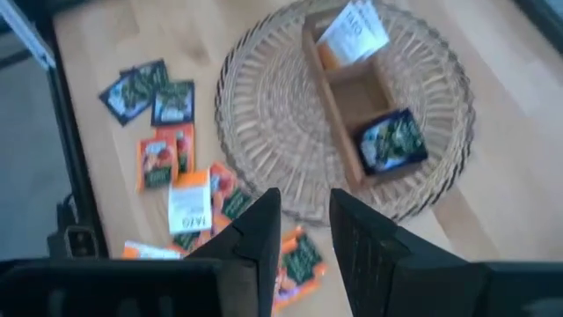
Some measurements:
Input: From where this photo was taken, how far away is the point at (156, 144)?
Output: 41.8 centimeters
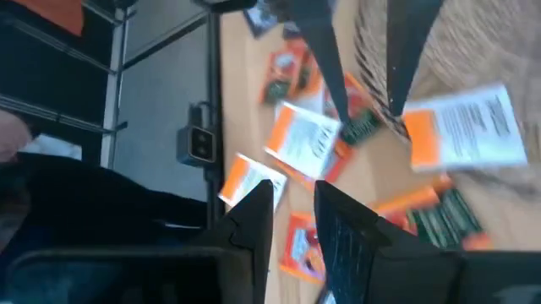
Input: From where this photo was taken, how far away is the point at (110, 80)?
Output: 209.5 centimeters
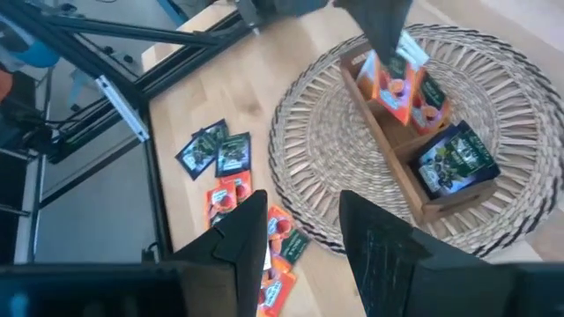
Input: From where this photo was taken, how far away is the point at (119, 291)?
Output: 3.5 centimeters
